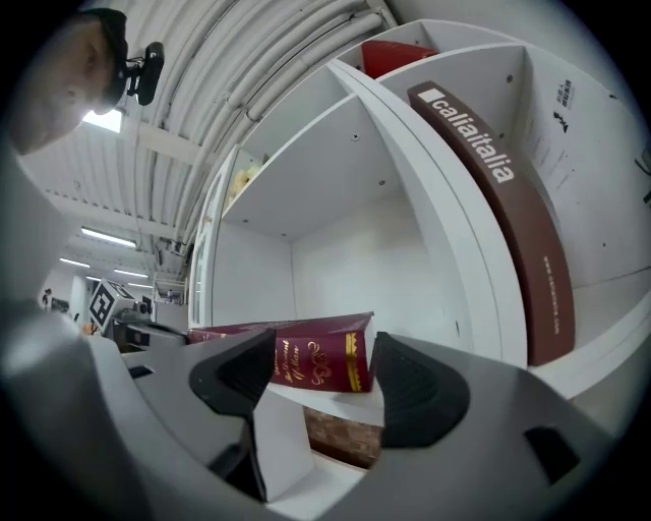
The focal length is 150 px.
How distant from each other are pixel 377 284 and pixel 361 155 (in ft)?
0.847

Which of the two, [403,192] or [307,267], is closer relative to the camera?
[403,192]

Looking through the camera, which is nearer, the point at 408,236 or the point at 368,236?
the point at 408,236

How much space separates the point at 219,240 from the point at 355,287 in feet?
1.138

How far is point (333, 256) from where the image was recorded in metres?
0.409

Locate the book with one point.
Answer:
(314, 356)

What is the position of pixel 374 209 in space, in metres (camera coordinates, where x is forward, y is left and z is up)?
(0.358, -0.125, 0.121)

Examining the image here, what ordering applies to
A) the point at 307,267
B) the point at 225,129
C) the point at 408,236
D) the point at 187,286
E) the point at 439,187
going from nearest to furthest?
the point at 439,187
the point at 408,236
the point at 307,267
the point at 225,129
the point at 187,286

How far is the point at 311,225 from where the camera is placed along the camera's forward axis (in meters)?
0.436

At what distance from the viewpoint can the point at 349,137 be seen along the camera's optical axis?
7.80 inches

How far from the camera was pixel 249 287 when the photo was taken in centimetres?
36.3

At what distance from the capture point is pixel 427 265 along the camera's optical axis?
26.9 centimetres

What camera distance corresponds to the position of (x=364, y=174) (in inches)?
10.77

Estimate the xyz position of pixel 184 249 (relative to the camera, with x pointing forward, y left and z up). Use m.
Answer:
(2.248, 2.555, 0.157)

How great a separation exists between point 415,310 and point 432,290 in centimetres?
5.2

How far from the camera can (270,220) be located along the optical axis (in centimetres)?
38.4

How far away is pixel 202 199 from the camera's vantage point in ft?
4.475

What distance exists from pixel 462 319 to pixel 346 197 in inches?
12.56
